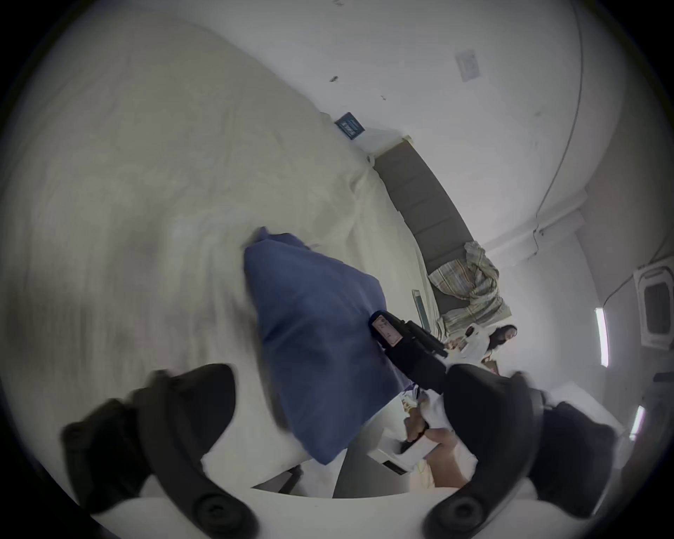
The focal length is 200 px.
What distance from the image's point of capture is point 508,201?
2.149 m

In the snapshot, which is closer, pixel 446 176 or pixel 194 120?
pixel 194 120

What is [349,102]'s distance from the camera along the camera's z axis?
2.782ft

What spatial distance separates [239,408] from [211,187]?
20.0 centimetres

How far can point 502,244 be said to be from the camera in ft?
10.441

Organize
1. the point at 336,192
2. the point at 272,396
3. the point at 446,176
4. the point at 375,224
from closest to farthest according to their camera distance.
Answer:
the point at 272,396 < the point at 336,192 < the point at 375,224 < the point at 446,176

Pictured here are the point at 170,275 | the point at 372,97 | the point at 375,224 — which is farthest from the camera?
the point at 372,97

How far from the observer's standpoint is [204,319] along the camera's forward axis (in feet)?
0.401

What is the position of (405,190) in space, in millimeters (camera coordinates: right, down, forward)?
(371, -438, 998)

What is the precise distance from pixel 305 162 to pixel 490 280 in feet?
2.572

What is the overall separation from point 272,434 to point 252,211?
0.722 ft

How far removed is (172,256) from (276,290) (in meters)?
0.091

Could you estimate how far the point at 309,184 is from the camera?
1.110 ft

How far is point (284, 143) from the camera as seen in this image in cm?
32.5

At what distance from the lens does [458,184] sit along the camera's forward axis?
5.586 feet

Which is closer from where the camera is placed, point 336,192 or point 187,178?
point 187,178

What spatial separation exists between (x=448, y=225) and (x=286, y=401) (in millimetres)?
945

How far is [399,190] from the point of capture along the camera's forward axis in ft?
3.340

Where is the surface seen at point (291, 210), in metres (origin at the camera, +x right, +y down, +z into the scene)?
(-0.064, -0.083, 0.266)

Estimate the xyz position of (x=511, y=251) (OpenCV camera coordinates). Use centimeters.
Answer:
(364.2, -38.1, 311.8)

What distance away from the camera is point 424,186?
936mm

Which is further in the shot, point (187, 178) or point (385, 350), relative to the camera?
point (385, 350)

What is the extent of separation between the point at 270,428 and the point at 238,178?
0.257m
